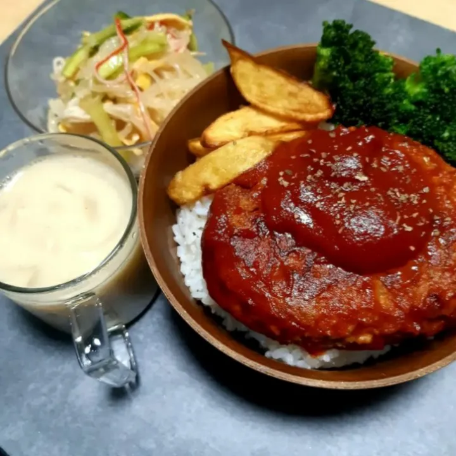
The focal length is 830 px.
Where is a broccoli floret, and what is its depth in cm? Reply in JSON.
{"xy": [356, 77], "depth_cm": 43.1}
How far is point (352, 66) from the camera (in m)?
0.426
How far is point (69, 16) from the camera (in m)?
0.528
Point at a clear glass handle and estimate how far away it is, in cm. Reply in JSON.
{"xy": [101, 344], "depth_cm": 40.4}
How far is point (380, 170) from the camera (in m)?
0.391
